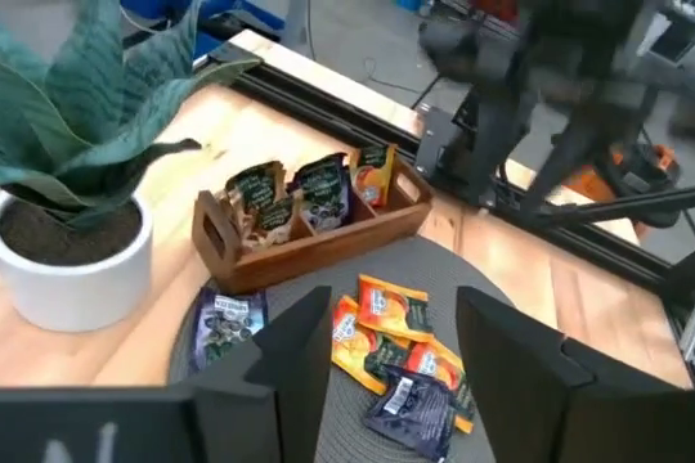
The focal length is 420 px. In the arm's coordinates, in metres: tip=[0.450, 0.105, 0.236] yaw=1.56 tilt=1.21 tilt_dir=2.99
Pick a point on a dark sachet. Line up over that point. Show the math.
Dark sachet: pixel (411, 416)
Spot straight below the gripper: below the image
Error right in the image ≈ 0.114 m
Error up in the image ≈ 0.084 m
Image right, in the arm's axes = (cos(yaw), sin(yaw)) = (cos(1.56), sin(1.56)) = (0.011, 1.000)
Image up, in the arm's axes = (-sin(yaw), cos(yaw)) = (-1.000, 0.011)
Move = error right * image right + error up * image up = 0.114 * (0.011, 1.000) + 0.084 * (-1.000, 0.011) = (-0.083, 0.115) m
Goal = tip + move = (0.450, 0.105) + (-0.083, 0.115) = (0.367, 0.220) m
Distance to move = sqrt((-0.083)^2 + 0.115^2) = 0.142 m
Lined up already (within 0.02 m)? 0.142 >= 0.02, so no
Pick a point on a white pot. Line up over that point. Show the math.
White pot: pixel (79, 297)
Spot straight below the gripper: below the image
Error right in the image ≈ -0.140 m
Error up in the image ≈ 0.105 m
Image right, in the arm's axes = (cos(yaw), sin(yaw)) = (cos(1.56), sin(1.56)) = (0.011, 1.000)
Image up, in the arm's axes = (-sin(yaw), cos(yaw)) = (-1.000, 0.011)
Move = error right * image right + error up * image up = -0.140 * (0.011, 1.000) + 0.105 * (-1.000, 0.011) = (-0.107, -0.139) m
Goal = tip + move = (0.450, 0.105) + (-0.107, -0.139) = (0.343, -0.034) m
Distance to move = sqrt((-0.107)^2 + (-0.139)^2) = 0.175 m
Lined up already (within 0.02 m)? 0.175 >= 0.02, so no
